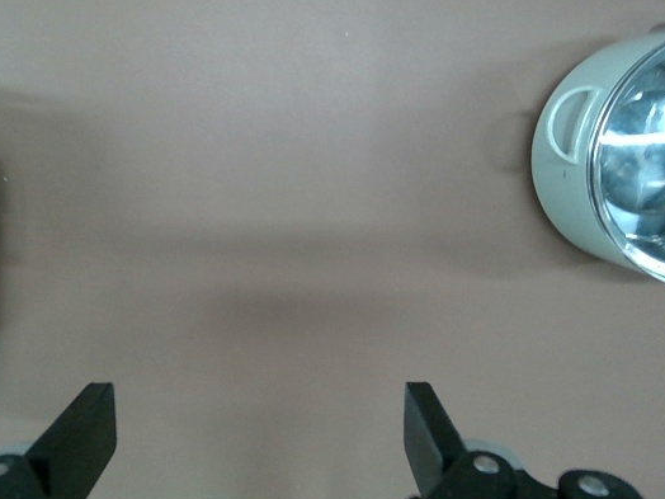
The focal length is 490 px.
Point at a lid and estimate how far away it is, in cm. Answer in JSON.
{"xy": [641, 158], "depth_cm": 50.2}
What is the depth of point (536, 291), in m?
0.591
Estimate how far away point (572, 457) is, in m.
0.620
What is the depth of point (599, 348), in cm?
59.9
